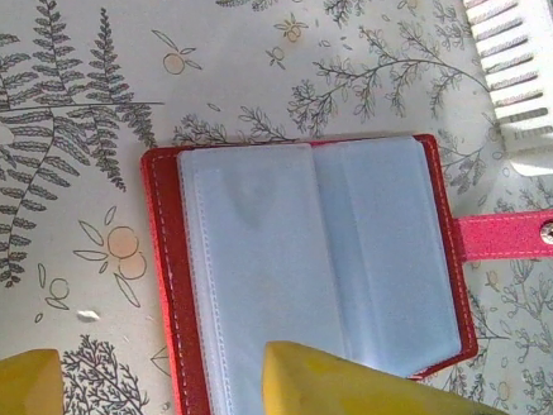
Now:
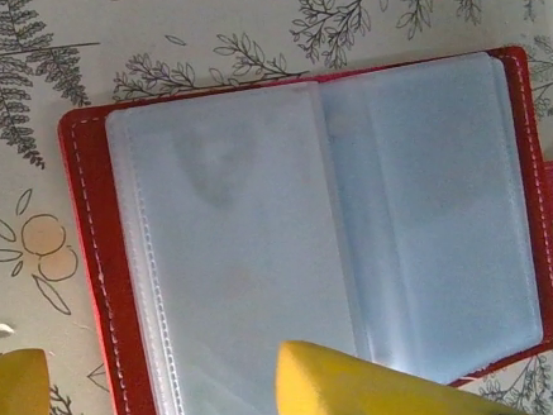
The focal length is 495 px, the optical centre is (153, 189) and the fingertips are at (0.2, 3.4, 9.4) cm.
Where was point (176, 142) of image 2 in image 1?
[225, 178]
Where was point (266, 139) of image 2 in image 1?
[281, 181]
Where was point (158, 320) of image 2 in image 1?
[212, 311]
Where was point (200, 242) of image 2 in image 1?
[241, 254]
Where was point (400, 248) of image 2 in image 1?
[367, 272]
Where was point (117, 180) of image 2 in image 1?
[184, 202]
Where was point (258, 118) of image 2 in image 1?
[276, 165]
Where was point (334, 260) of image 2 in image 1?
[326, 276]
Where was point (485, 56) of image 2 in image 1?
[411, 138]
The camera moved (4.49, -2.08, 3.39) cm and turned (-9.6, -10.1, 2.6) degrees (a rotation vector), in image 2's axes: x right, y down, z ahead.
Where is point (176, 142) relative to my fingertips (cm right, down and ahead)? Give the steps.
Same point in image 1: (225, 178)
Lens distortion: small
With the camera's turn undone = (225, 178) rotated by (9.6, 10.1, -2.6) degrees = (317, 86)
Disparity in x = 317 - 176 = 141 px
Pixels from centre = 317 - 153 = 164 px
Depth = (focal length * move right - pixels from centre * move ahead) / disparity = (495 * 4.49 - 164 * 3.39) / 141 = (2222.55 - 555.96) / 141 = 1666.59 / 141 = 11.8 cm
Right of the camera = (x - centre x) * depth / focal length = (176 - 153) * 11.8 / 495 = 0.5 cm
Down from the camera = (y - centre y) * depth / focal length = (142 - 189) * 11.8 / 495 = -1.1 cm
From the fingertips = (right, down, depth) - fingertips = (0.5, -1.1, 11.8) - (0.2, 3.4, 9.4) = (0.3, -4.5, 2.4) cm
Is that point where the fingertips would close? no
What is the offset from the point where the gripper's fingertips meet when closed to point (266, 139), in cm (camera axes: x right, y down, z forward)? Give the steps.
Same point in image 1: (281, 181)
Lens distortion: small
With the camera's turn undone = (281, 181) rotated by (9.6, 10.1, -2.6) degrees = (381, 85)
Disparity in x = 381 - 266 = 115 px
Pixels from centre = 381 - 153 = 228 px
Depth = (focal length * move right - pixels from centre * move ahead) / disparity = (495 * 4.49 - 228 * 3.39) / 115 = (2222.55 - 772.92) / 115 = 1449.63 / 115 = 12.6 cm
Right of the camera = (x - centre x) * depth / focal length = (266 - 153) * 12.6 / 495 = 2.9 cm
Down from the camera = (y - centre y) * depth / focal length = (139 - 189) * 12.6 / 495 = -1.3 cm
From the fingertips = (right, down, depth) - fingertips = (2.9, -1.3, 12.6) - (0.2, 3.4, 9.4) = (2.7, -4.7, 3.2) cm
Is that point where the fingertips would close? no
